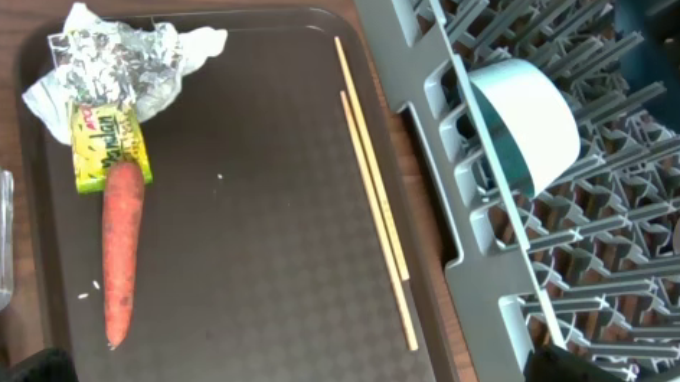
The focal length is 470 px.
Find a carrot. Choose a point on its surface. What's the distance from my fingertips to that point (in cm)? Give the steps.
Where the fingertips would meet: at (297, 372), depth ≈ 9.5 cm
Carrot: at (123, 201), depth ≈ 34.3 cm
Forward = object depth − fingertip depth = 34.3 − 9.5 = 24.8 cm
Right of the fingertips ≈ -13.0 cm
Down from the fingertips ≈ -3.8 cm
Straight-line distance = √(forward² + right² + down²) = √(24.8² + (-13.0)² + (-3.8)²) = 28.3 cm
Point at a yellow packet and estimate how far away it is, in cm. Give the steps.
Position in the image: (107, 141)
Edge pixels: (72, 150), (143, 143)
Size in pixels = √((143 − 72)² + (150 − 143)²) = 71 px
True size ≈ 5.3 cm
Distance from the camera = focal length × true size / size in pixels = 470 × 5.3 / 71 = 35.1 cm
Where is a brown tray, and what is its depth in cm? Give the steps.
Position in the image: (261, 372)
Edge pixels: (40, 268), (411, 221)
Size in pixels = √((411 − 40)² + (268 − 221)²) = 374 px
True size ≈ 30.4 cm
Distance from the camera = focal length × true size / size in pixels = 470 × 30.4 / 374 = 38.2 cm
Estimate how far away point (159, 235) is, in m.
0.369
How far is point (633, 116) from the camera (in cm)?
50.4
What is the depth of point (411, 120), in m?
0.452
